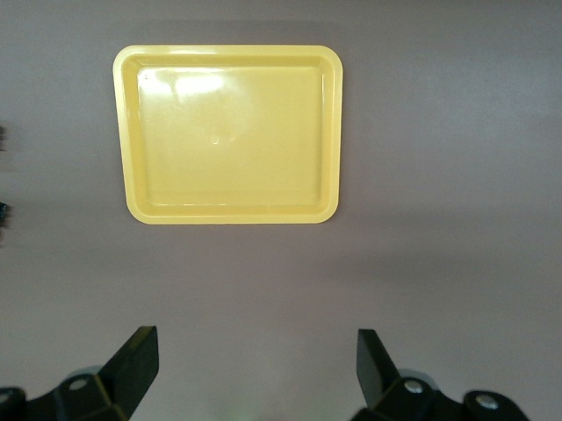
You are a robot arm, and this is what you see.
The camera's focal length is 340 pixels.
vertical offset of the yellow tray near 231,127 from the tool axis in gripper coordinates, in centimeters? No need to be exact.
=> up 15 centimeters
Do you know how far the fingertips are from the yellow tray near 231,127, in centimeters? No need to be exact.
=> 43 centimeters
